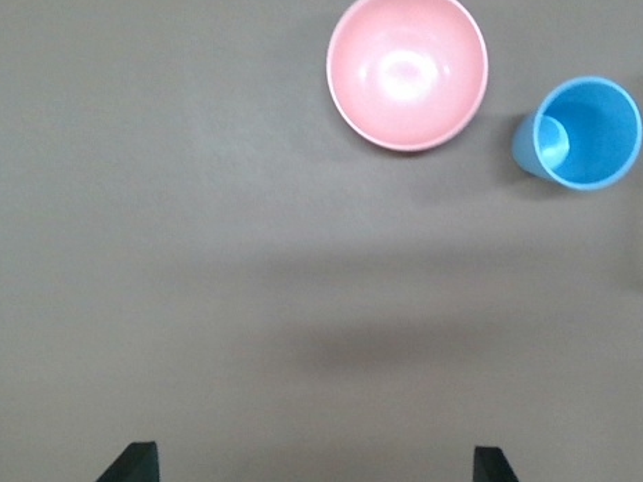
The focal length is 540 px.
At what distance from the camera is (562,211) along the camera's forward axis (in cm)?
50.7

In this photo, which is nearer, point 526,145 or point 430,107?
point 526,145

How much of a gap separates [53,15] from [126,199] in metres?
0.18

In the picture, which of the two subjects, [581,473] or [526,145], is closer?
[526,145]

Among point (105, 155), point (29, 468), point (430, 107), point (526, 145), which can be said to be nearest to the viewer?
point (526, 145)

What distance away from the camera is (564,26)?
491 mm

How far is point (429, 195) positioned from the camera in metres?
0.51

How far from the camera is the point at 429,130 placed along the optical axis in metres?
0.48

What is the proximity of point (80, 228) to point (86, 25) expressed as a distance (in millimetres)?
190

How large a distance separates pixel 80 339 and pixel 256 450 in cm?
21.0

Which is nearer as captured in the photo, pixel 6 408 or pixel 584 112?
pixel 584 112

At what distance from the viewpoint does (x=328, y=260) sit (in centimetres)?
52.5

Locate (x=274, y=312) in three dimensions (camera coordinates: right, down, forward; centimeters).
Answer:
(-4.6, 7.2, 53.3)

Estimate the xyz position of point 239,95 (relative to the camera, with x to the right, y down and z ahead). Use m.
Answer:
(-0.076, -0.136, 0.515)

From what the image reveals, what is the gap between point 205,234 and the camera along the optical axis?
0.53 meters

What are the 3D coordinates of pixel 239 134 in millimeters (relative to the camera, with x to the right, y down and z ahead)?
(-77, -101, 519)

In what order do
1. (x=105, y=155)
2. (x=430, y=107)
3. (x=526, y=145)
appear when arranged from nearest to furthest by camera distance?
(x=526, y=145) → (x=430, y=107) → (x=105, y=155)

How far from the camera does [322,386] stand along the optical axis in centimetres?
53.7

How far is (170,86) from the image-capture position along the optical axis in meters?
0.52

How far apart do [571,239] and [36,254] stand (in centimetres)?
52.6

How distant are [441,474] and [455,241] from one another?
0.803 feet

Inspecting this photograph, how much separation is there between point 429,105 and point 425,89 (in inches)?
0.64

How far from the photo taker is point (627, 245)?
506 millimetres
